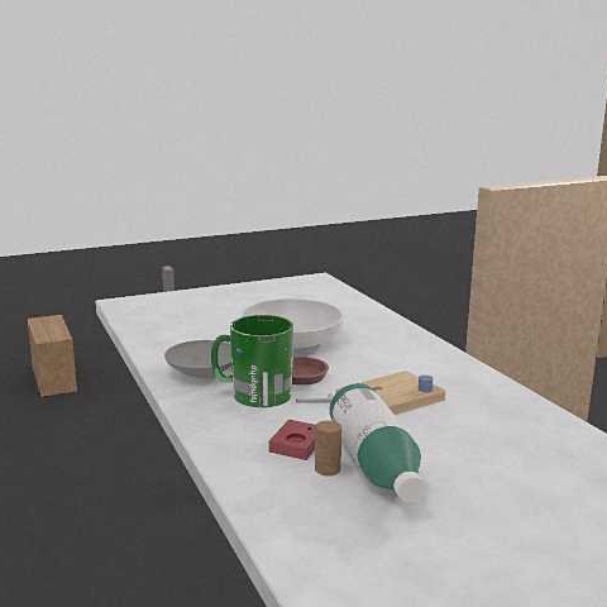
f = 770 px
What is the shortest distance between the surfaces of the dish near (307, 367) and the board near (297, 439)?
13.7 cm
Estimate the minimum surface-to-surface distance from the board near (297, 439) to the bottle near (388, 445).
1.1 cm
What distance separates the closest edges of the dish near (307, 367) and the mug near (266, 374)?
0.7 cm
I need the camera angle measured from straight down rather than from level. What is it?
72 degrees
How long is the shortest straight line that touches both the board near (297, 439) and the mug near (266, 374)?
7.1 cm
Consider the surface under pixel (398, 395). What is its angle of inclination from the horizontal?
0 degrees
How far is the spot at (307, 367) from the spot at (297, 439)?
24.7 cm
